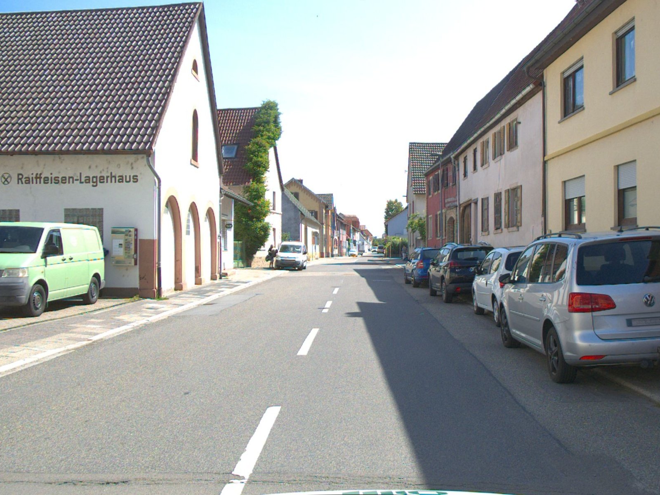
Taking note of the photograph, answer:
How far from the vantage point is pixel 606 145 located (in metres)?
15.7

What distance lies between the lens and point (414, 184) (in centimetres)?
5875

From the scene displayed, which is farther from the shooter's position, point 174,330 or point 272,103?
point 272,103

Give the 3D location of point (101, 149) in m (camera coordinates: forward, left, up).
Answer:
(18.81, 6.36, 2.61)

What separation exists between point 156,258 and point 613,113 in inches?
502

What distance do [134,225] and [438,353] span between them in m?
12.4

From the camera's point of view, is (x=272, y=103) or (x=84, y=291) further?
(x=272, y=103)

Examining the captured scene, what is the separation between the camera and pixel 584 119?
17.0 m

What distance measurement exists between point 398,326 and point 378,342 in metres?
2.33

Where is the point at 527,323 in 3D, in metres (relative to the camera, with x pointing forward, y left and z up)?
(8.78, -2.64, -0.96)

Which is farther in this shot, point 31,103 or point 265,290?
point 265,290

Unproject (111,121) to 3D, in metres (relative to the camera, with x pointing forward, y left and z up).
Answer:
(19.75, 6.37, 3.51)

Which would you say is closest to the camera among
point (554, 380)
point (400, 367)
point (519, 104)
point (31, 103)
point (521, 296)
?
point (554, 380)

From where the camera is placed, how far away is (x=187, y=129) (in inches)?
922

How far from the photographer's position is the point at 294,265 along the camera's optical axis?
42.8 m

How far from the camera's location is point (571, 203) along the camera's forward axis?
18.8m

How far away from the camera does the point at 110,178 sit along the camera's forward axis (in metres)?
19.6

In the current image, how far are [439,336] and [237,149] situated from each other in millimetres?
36905

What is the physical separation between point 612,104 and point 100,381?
12794mm

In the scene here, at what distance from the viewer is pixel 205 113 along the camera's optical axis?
26.6 m

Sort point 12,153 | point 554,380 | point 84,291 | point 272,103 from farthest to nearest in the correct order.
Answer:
1. point 272,103
2. point 12,153
3. point 84,291
4. point 554,380

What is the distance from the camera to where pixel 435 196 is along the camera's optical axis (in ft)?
141

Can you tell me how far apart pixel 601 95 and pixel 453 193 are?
2088 cm
